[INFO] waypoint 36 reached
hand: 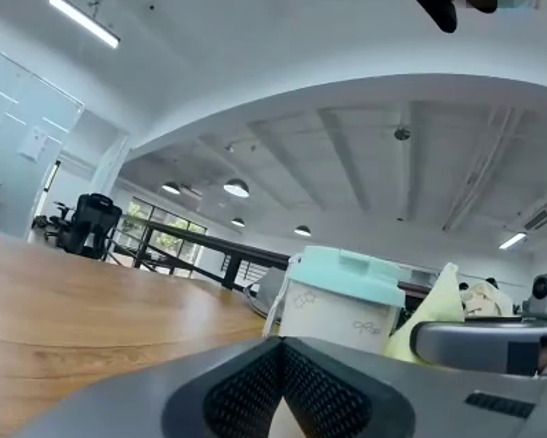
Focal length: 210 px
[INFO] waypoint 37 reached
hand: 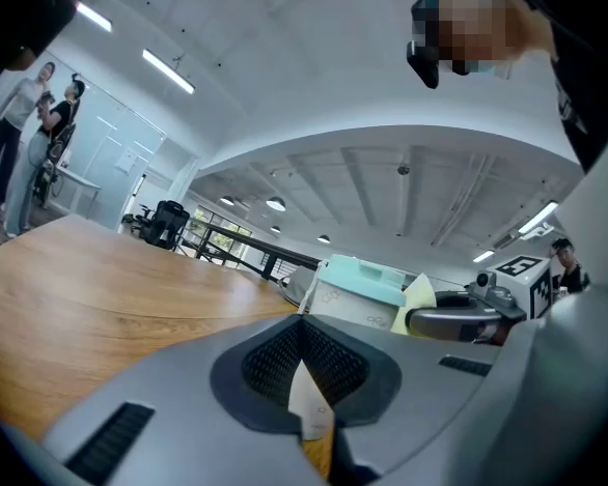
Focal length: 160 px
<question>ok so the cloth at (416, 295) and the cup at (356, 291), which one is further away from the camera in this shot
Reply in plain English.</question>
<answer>The farther one is the cloth.</answer>
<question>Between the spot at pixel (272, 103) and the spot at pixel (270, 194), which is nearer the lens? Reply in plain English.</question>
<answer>The spot at pixel (272, 103), it seems.</answer>
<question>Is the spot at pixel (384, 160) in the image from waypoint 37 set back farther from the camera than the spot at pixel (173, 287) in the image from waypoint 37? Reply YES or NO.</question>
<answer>YES</answer>
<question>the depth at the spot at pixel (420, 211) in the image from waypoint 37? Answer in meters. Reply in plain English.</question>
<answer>4.25 m from the camera.</answer>
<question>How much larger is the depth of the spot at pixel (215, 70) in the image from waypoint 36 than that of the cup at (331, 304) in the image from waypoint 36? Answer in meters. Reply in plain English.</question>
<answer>About 2.58 m further away.</answer>
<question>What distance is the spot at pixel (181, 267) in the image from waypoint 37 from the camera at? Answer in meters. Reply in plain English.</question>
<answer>The depth is 0.49 m.</answer>
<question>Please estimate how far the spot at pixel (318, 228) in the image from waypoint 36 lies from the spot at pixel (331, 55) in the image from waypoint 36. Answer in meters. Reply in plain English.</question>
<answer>I'd say 6.20 m.</answer>
